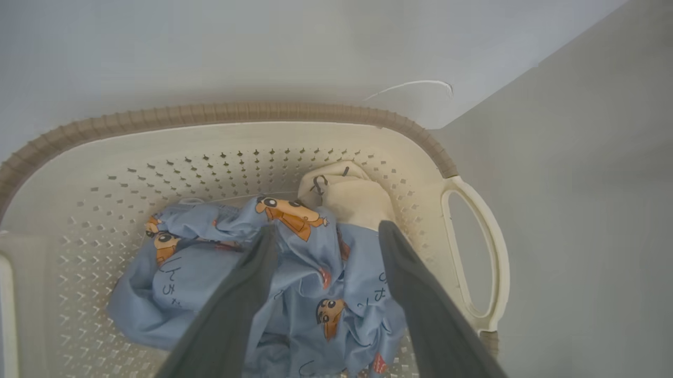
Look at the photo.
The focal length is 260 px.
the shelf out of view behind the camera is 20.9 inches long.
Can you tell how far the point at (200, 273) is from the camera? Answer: ~7.6 in
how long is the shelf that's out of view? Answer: the shelf is 20.9 inches long.
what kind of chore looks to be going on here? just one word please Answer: laundry
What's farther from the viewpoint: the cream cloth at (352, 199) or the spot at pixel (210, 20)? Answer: the cream cloth at (352, 199)
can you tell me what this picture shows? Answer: a gripper is reaching over a cream plastic basket that holds some blue cartoon-print fabric and a cream cloth.
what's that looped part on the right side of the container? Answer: a cream basket handle
